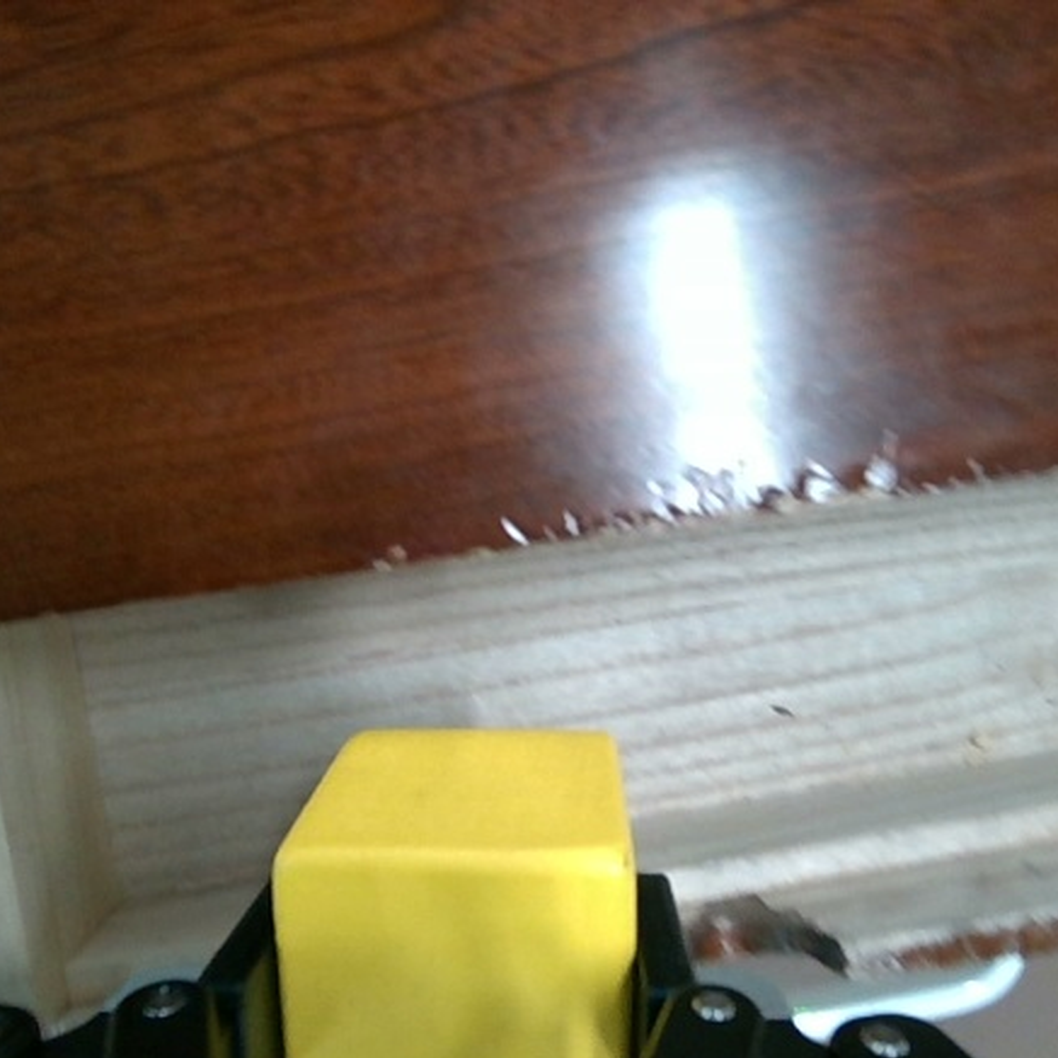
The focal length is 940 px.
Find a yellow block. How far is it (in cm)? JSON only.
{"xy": [451, 877], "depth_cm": 12.6}
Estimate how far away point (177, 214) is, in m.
0.16
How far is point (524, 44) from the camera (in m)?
0.16
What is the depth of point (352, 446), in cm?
16.1
